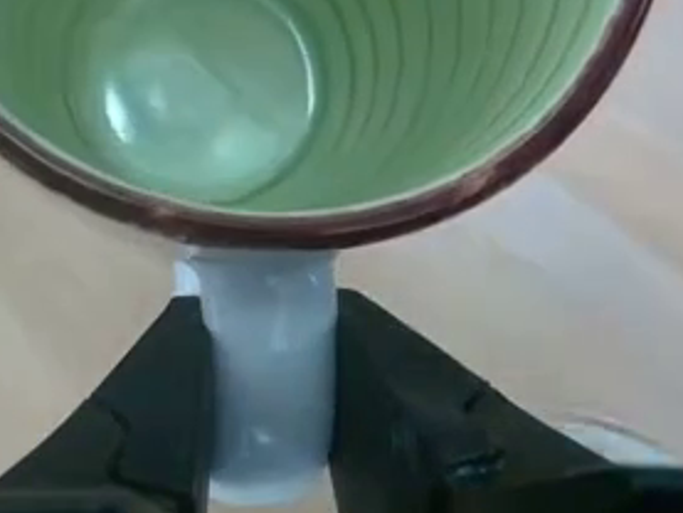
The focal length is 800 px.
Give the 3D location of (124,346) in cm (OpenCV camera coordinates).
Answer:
(-9.5, 4.0, 34.6)

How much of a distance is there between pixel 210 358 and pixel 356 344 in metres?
0.02

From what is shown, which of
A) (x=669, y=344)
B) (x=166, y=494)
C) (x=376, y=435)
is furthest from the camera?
(x=669, y=344)

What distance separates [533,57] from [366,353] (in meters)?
0.04

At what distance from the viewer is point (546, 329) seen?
13.45 inches

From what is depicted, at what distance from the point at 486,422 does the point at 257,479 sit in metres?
0.04

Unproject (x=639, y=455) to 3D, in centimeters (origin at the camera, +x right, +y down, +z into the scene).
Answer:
(10.8, 7.3, 33.5)

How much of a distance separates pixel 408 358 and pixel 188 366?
0.02m

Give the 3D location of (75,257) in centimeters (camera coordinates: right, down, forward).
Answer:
(-12.1, 0.1, 35.3)

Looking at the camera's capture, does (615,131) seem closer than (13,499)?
No

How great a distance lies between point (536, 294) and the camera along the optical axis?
343mm

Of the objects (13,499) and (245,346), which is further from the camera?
(245,346)

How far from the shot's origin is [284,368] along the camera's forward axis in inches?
3.74

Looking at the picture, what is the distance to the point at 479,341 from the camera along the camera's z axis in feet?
1.12

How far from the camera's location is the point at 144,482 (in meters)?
0.06

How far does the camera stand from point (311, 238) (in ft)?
0.26

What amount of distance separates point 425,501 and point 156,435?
0.02 meters

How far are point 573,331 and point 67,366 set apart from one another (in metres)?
0.21

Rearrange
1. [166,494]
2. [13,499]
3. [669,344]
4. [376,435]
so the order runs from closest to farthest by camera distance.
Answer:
1. [13,499]
2. [166,494]
3. [376,435]
4. [669,344]

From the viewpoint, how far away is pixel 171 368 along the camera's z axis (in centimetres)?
8.1

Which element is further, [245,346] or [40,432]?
[40,432]

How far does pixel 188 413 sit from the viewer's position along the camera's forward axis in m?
0.07

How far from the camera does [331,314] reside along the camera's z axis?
0.322ft
